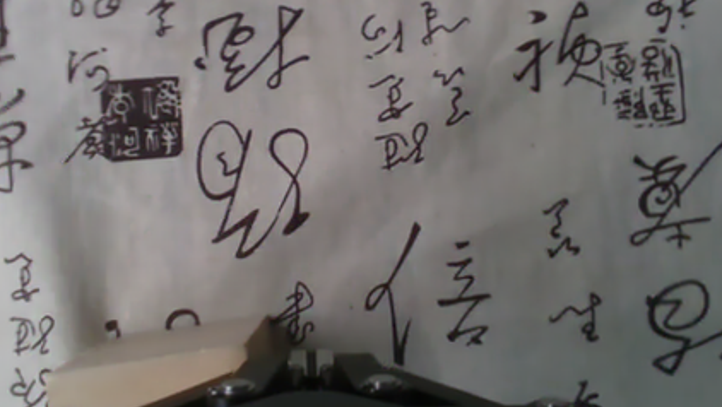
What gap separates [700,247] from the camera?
29.2 centimetres

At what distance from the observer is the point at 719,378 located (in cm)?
29.3

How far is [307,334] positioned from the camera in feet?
0.966

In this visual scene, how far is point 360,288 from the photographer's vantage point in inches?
11.56

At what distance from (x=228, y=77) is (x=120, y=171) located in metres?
0.056

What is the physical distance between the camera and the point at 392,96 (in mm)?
292

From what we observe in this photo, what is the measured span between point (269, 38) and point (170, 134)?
0.175ft

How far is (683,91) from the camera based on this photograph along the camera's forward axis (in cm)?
29.1

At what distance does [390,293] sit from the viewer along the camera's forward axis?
293 mm

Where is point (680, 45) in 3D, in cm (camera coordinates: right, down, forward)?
(11.8, -5.9, 29.1)

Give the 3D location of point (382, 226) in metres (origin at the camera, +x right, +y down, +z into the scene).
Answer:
(0.008, 0.009, 0.293)

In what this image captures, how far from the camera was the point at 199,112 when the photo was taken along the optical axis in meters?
0.293

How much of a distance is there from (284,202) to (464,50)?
0.089 meters

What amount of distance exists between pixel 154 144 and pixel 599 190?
169 mm

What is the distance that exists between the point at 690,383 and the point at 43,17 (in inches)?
10.99

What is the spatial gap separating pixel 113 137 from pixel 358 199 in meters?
0.098

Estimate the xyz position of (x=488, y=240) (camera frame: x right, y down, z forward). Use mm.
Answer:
(48, 14, 293)

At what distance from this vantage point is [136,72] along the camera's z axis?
0.962ft
